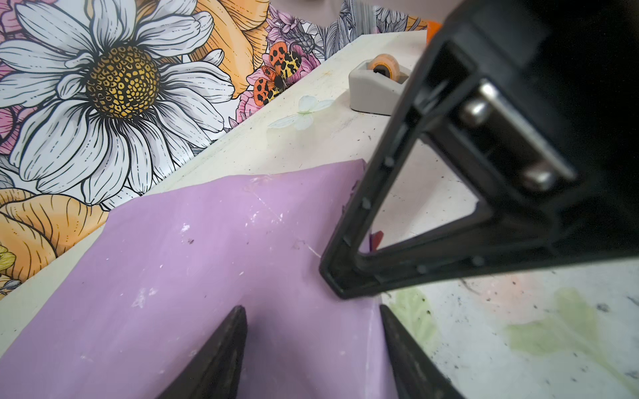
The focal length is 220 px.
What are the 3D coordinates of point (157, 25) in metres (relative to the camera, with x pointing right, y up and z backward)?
(-0.230, 0.233, -0.336)

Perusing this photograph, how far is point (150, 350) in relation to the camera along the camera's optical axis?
0.330 ft

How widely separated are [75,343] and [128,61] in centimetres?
36.0

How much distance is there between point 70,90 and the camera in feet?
0.975

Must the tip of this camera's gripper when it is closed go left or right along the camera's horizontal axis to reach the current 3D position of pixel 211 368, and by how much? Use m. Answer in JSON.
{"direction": "left", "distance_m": 0.028}

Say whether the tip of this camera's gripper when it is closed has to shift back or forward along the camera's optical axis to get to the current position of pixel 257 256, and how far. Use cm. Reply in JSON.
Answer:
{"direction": "forward", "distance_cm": 2.0}

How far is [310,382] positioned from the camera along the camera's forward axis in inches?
2.91

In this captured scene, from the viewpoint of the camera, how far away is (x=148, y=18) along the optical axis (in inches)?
12.87

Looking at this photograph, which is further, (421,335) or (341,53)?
(341,53)

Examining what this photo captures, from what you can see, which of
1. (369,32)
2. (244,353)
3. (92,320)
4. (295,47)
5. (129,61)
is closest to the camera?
(244,353)

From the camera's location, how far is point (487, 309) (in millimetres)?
141

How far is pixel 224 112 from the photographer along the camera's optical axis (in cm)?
44.9

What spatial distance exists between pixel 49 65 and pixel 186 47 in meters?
0.169

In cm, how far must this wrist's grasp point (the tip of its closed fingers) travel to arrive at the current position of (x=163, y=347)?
6.7

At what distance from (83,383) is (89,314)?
0.036m

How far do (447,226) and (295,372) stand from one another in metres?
0.072

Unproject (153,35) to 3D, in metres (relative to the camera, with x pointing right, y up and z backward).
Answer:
(-0.236, 0.220, -0.336)

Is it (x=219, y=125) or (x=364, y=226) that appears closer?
(x=364, y=226)

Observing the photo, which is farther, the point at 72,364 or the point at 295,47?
the point at 295,47

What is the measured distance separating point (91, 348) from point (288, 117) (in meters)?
0.352

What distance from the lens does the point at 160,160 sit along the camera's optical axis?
0.397m

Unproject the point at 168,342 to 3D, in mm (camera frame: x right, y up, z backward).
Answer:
(-65, -64, -101)

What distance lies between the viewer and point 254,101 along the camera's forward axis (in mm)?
484

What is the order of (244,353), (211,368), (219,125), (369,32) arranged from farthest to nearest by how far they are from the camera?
(369,32) → (219,125) → (244,353) → (211,368)

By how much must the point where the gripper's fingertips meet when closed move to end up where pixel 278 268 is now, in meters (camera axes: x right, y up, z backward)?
(-0.015, 0.018, -0.011)

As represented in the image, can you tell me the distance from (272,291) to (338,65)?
50.0 centimetres

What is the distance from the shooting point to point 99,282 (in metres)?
0.138
